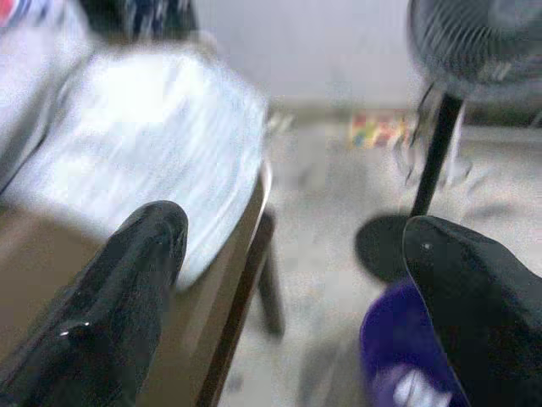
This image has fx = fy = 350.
The direct distance between the surface at [211, 269] and the surface at [130, 248] works out to 24 cm.
From the viewpoint of this photo, the surface at [150, 238] is 8 cm away.
Of the surface at [211, 269] and the surface at [458, 21], the camera is farther from the surface at [458, 21].
The image puts the surface at [191, 366] at a depth of 27 cm.
